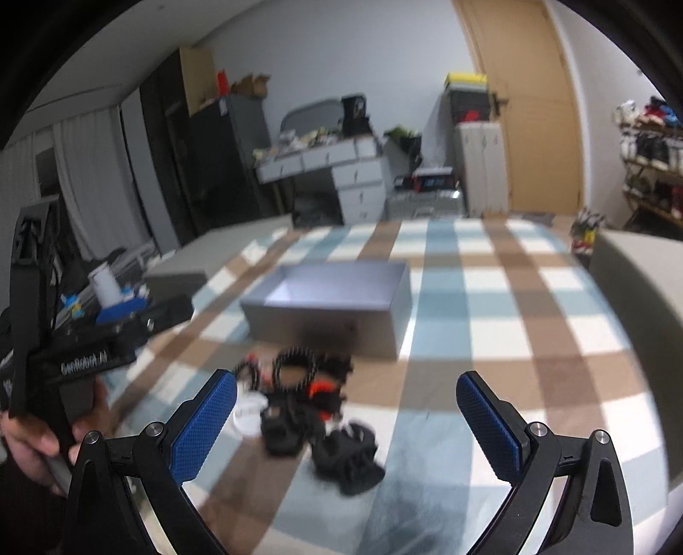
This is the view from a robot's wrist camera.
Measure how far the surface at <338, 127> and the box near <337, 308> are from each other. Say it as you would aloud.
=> seven feet
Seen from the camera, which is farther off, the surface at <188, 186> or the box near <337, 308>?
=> the surface at <188, 186>
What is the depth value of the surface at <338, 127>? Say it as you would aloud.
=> six feet
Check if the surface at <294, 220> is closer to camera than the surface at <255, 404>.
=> no
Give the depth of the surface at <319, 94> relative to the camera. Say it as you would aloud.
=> six feet
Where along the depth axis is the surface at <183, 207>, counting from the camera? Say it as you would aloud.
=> seven feet
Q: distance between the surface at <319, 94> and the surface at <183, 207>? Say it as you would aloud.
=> six feet
